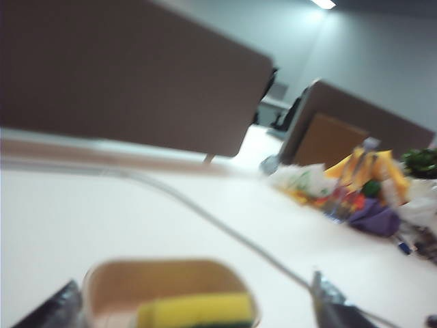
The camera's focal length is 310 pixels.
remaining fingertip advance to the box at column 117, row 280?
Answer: About 162 mm along the axis.
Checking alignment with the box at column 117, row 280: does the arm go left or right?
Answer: Easy: left.
